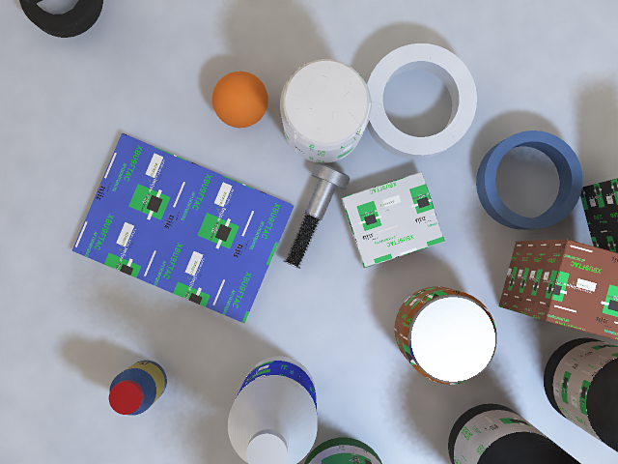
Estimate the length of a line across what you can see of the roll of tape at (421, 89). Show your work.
Actual span ≈ 11.3 cm
Edges: (421, 43), (421, 158)
Span in the image = 158 − 43 = 115 px
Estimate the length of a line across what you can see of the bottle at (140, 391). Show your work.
Actual span ≈ 4.2 cm
Edges: (121, 372), (153, 404)
Span in the image = √((153 − 121)² + (404 − 372)²) = 45 px
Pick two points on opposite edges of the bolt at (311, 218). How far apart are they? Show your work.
Actual span ≈ 10.7 cm
Edges: (291, 265), (334, 168)
Span in the image = √((334 − 291)² + (265 − 168)²) = 106 px
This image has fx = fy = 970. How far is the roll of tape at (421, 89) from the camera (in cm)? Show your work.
Distance from the camera = focal length × actual span / span in the image = 970 × 11.3 / 115 = 95.3 cm
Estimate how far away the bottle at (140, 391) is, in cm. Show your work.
Distance from the camera = focal length × actual span / span in the image = 970 × 4.2 / 45 = 90.5 cm
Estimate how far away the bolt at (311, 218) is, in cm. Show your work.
Distance from the camera = focal length × actual span / span in the image = 970 × 10.7 / 106 = 97.9 cm
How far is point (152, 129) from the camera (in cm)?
101.4
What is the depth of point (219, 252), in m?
1.002
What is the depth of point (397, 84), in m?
1.015
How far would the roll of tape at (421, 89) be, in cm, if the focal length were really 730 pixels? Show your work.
Distance from the camera = focal length × actual span / span in the image = 730 × 11.3 / 115 = 71.7 cm
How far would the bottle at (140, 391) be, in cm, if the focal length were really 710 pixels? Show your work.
Distance from the camera = focal length × actual span / span in the image = 710 × 4.2 / 45 = 66.3 cm
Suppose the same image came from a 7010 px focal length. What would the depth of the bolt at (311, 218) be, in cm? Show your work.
Distance from the camera = focal length × actual span / span in the image = 7010 × 10.7 / 106 = 707.6 cm
